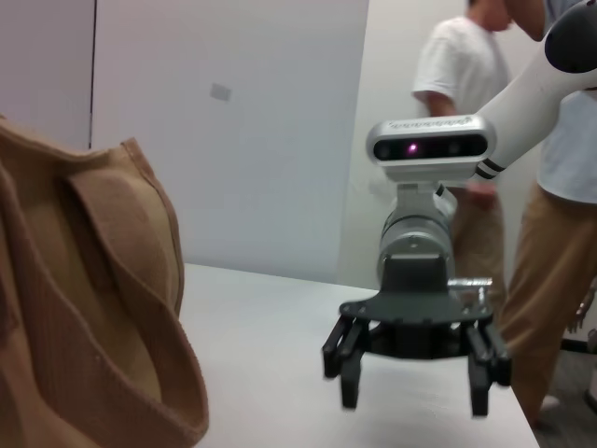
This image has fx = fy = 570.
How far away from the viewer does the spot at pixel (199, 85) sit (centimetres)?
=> 85.4
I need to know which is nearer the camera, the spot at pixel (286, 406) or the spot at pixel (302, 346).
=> spot at pixel (286, 406)
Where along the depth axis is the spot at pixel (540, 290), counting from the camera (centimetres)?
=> 133.7
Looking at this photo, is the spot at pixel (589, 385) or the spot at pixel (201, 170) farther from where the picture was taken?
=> spot at pixel (589, 385)
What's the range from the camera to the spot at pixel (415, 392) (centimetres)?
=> 53.6
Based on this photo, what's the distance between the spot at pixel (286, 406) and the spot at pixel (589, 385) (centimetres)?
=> 203.1
